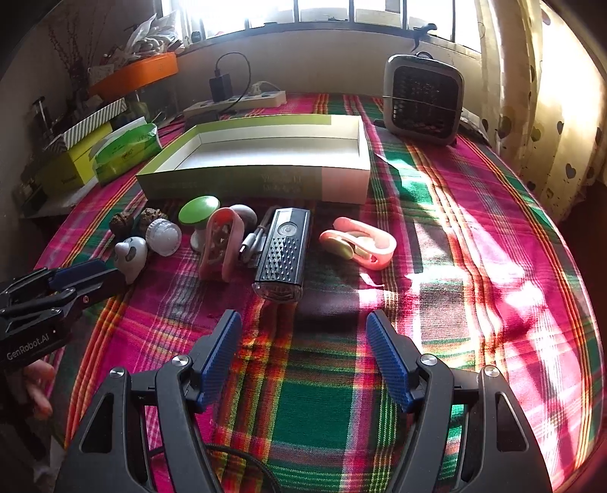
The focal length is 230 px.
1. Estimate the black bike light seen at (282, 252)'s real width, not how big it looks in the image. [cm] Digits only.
2.5
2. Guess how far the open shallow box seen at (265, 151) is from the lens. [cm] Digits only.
26.7
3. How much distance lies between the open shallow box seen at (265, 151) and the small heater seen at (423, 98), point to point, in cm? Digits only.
22.9
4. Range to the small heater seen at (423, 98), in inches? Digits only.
9.2
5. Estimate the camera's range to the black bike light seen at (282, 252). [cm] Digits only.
13.2
